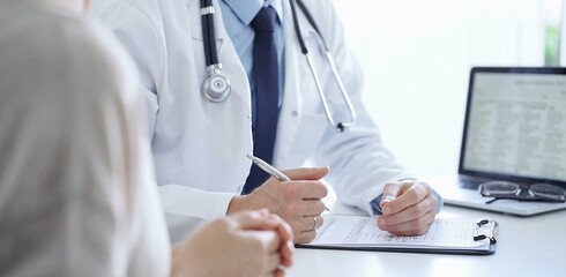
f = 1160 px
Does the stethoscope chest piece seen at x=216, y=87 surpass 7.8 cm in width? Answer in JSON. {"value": false}
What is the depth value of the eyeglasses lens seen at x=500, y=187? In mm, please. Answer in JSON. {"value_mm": 1819}
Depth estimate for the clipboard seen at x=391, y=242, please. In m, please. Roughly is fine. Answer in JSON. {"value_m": 1.52}
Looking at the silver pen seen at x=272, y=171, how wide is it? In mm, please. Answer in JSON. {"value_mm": 10}
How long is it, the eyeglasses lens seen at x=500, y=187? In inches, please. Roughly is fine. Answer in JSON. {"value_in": 2}
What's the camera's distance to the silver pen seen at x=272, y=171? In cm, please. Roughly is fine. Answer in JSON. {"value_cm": 154}
